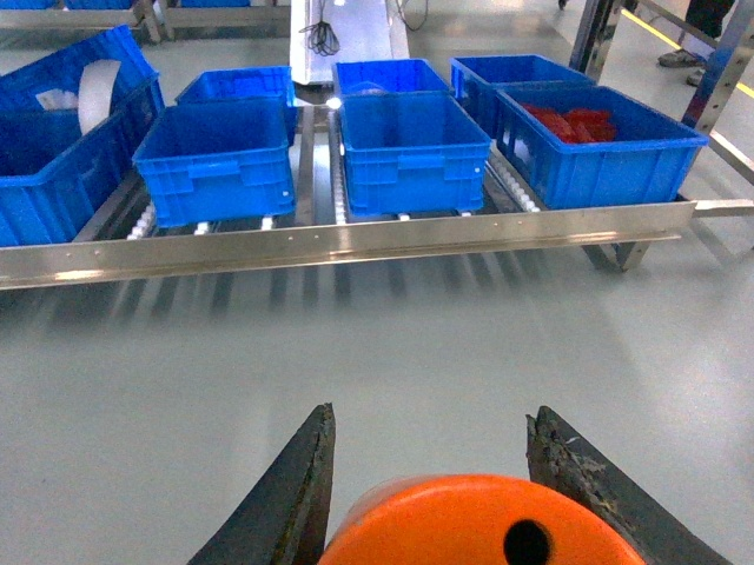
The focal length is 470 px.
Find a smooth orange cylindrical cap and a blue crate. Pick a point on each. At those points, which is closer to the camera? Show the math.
Smooth orange cylindrical cap: at (460, 518), depth ≈ 6.3 cm
Blue crate: at (391, 179), depth ≈ 105.0 cm
Depths: 6.3 < 105.0
Closer: smooth orange cylindrical cap
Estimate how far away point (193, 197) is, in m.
1.043
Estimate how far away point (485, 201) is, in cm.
118.6
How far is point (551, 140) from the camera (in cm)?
106.7
